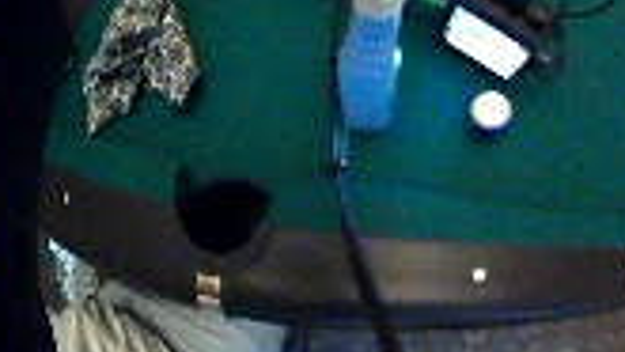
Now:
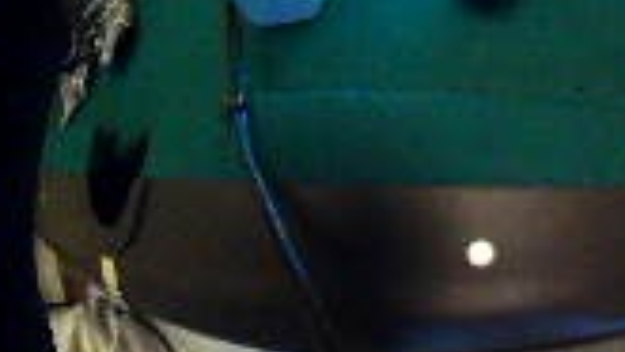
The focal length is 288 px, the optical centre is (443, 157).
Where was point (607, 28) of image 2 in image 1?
[545, 155]
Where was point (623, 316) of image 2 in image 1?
[537, 311]
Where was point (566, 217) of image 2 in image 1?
[512, 261]
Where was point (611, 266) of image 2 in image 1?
[532, 286]
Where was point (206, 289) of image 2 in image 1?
[316, 299]
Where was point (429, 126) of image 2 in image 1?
[454, 215]
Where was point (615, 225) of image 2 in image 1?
[534, 266]
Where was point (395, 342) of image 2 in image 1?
[430, 321]
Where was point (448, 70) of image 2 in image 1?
[456, 177]
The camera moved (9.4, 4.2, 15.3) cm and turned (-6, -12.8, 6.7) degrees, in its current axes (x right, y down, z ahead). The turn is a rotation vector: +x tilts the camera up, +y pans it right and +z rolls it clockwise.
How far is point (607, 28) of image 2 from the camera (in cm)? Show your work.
In image 1: (545, 155)
Lens distortion: too large to triangulate
Estimated depth ~ 20.2 cm
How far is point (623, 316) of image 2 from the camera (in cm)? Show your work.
In image 1: (537, 311)
Lens distortion: too large to triangulate
Estimated depth ~ 13.6 cm
